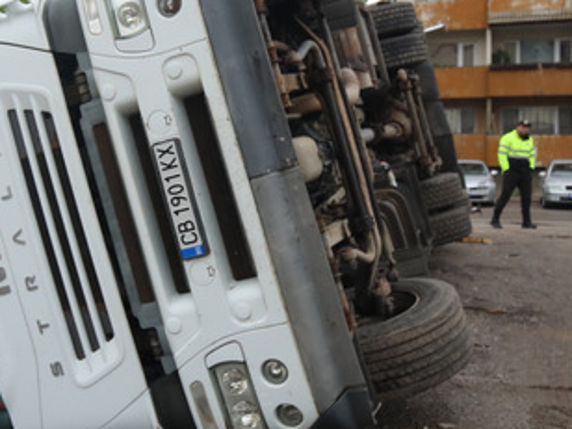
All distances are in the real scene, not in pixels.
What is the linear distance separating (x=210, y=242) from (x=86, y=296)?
562 millimetres

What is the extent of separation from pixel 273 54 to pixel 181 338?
1285 mm

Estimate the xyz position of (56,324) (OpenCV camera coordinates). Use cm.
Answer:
(-93, 45, 357)

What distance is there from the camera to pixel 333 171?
14.1ft

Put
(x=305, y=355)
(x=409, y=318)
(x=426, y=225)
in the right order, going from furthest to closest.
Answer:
(x=426, y=225) → (x=409, y=318) → (x=305, y=355)

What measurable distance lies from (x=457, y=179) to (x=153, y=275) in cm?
502

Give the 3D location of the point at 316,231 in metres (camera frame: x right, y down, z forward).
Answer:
(0.10, 0.06, 3.53)

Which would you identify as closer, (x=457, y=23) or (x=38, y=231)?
(x=38, y=231)

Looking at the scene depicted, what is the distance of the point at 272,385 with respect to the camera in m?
3.52

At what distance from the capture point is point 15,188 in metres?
3.52

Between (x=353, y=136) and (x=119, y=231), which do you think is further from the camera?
(x=353, y=136)

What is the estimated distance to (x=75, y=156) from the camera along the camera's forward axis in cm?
351

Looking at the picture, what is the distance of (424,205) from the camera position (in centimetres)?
776

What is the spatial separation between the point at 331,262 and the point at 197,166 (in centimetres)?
65

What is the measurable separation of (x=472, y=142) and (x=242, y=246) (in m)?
32.1

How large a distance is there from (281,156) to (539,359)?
10.5ft

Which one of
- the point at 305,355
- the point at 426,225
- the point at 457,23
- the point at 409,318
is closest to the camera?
the point at 305,355

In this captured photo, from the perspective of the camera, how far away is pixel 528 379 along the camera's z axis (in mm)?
5564

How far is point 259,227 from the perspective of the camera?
11.3 feet

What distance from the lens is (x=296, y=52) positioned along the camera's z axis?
4.17 meters

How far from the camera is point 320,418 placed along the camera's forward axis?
3554mm

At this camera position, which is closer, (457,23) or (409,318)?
(409,318)

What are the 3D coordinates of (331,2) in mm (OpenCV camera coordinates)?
(242, -1205, 5238)
